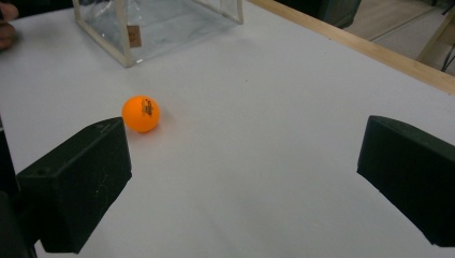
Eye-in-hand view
### If someone looks at a mirrored copy of this photo, which side, right or left, should they search for the orange ball?
right

### If the photo is rotated 90 degrees clockwise, which ends up farther left: the small brown tag at pixel 133,36 or the orange ball?
the orange ball

